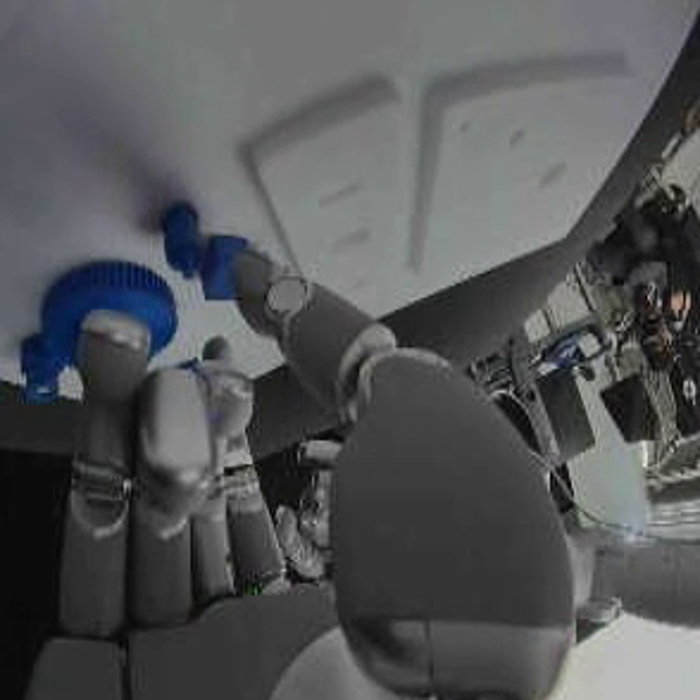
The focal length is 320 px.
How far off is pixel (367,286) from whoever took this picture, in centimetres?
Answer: 19.6
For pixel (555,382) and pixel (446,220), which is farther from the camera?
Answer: pixel (555,382)
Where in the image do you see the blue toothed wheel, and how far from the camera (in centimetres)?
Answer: (101,294), 9.2 cm
